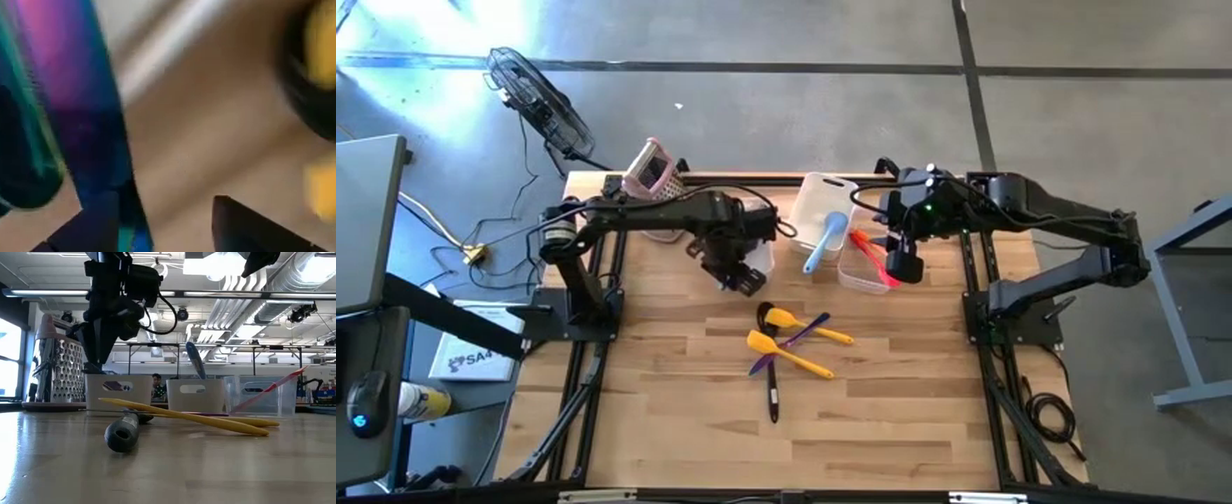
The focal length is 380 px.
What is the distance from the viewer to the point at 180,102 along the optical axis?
20.0cm

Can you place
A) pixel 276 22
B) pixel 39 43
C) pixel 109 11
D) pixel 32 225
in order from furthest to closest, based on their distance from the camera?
pixel 32 225 > pixel 276 22 > pixel 109 11 > pixel 39 43

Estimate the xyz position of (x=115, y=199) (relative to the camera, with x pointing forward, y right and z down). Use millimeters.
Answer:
(99, -14, 19)

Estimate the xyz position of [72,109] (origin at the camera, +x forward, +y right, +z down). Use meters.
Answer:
(0.103, -0.026, -0.004)

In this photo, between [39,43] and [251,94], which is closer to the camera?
[39,43]

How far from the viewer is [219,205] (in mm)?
100

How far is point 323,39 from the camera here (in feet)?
0.596

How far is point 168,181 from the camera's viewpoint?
0.221m

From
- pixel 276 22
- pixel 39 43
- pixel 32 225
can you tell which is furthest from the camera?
pixel 32 225

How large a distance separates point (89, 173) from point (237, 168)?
5.37 inches

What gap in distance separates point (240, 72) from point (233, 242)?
0.126 m

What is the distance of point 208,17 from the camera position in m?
0.183

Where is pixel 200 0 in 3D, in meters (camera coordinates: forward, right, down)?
(0.179, 0.014, -0.056)

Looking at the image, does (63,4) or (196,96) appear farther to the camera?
(196,96)

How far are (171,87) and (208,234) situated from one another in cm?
10.6

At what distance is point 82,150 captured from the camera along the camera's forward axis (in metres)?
0.104

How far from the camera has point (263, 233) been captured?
0.080 meters

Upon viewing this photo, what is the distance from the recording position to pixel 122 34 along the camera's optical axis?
177mm

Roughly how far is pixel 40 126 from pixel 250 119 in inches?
5.21

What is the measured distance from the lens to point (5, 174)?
106mm

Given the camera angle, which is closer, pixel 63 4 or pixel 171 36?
pixel 63 4

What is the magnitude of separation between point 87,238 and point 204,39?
134 millimetres
